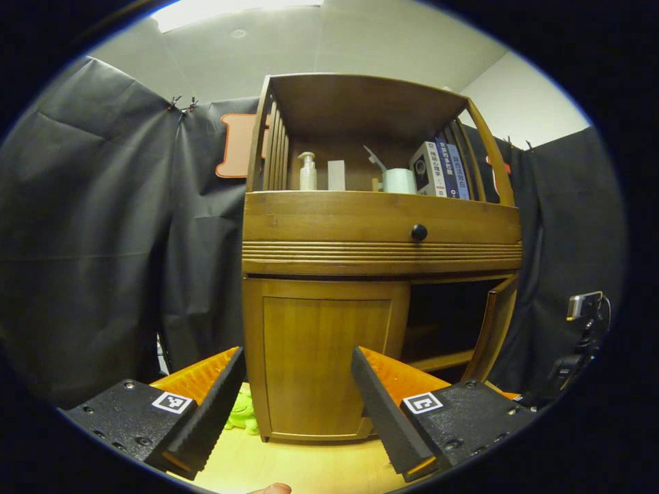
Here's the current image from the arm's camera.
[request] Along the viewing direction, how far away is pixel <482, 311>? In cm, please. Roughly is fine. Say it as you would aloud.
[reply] Forty-four centimetres.
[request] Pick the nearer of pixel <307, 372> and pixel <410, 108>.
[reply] Pixel <307, 372>.
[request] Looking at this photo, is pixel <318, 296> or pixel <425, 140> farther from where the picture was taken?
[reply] Pixel <425, 140>.
